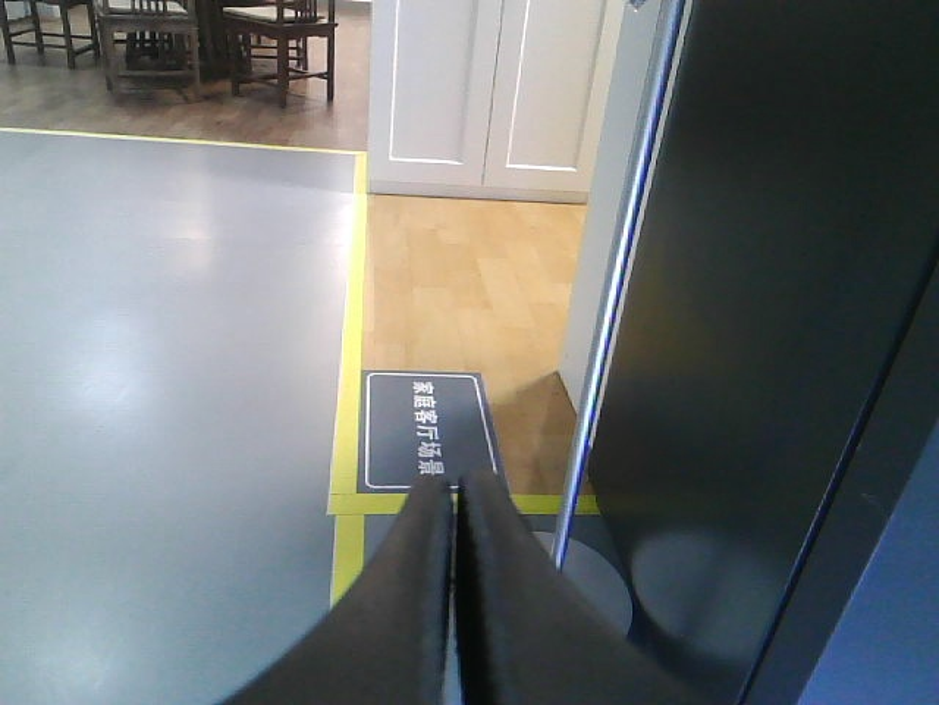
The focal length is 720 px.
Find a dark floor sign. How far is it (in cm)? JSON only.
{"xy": [430, 429], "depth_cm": 165.2}
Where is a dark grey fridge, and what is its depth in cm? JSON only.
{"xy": [762, 322], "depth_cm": 85.9}
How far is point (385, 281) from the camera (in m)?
2.320
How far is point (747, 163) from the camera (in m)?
0.906
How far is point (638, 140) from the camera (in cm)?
80.3
